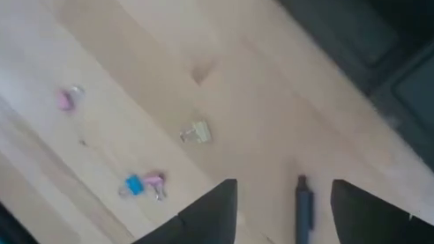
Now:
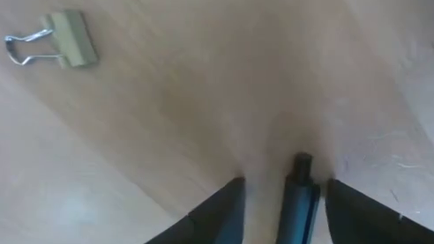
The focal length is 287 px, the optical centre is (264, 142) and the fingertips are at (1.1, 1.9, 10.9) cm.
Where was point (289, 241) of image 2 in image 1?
[301, 223]
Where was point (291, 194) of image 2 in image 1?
[298, 196]
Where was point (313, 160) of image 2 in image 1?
[307, 178]
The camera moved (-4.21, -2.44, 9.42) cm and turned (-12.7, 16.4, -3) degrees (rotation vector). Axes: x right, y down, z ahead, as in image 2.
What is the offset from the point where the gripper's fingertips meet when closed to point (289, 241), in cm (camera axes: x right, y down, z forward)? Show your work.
Same point in image 1: (301, 223)
Lens distortion: small
With the camera's turn undone = (301, 223) rotated by (12.7, -16.4, 3) degrees = (216, 157)
Shift in y = 157 - 241 = -84 px
Pixels from centre = 157 - 142 = 15 px
Depth = (focal length * move down - pixels from centre * move ahead) / shift = (287 * (-2.44) - 15 * 9.42) / (-84) = (-700.28 - 141.3) / (-84) = -841.58 / (-84) = 10.0 cm
Right of the camera = (x - centre x) * depth / focal length = (289 - 264) * 10.0 / 287 = 0.9 cm
Down from the camera = (y - centre y) * depth / focal length = (241 - 142) * 10.0 / 287 = 3.4 cm
Offset = (right, down, depth) - fingertips = (0.9, 3.4, 10.0) - (1.1, 1.9, 10.9) = (-0.2, 1.5, -0.9) cm
Between the fingers? maybe
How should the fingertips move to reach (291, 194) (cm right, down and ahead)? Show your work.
Same point in image 1: (298, 196)
Lens distortion: small
With the camera's turn undone = (298, 196) rotated by (12.7, -16.4, 3) degrees = (214, 131)
Shift in x = 214 - 291 = -77 px
Pixels from centre = 214 - 264 = -50 px
Depth = (focal length * move right - pixels from centre * move ahead) / shift = (287 * (-4.21) - (-50) * 9.42) / (-77) = (-1208.27 - (-471)) / (-77) = -737.27 / (-77) = 9.6 cm
Right of the camera = (x - centre x) * depth / focal length = (291 - 264) * 9.6 / 287 = 0.9 cm
Down from the camera = (y - centre y) * depth / focal length = (194 - 142) * 9.6 / 287 = 1.7 cm
Offset = (right, down, depth) - fingertips = (0.9, 1.7, 9.6) - (1.1, 1.9, 10.9) = (-0.2, -0.2, -1.3) cm
Between the fingers? yes
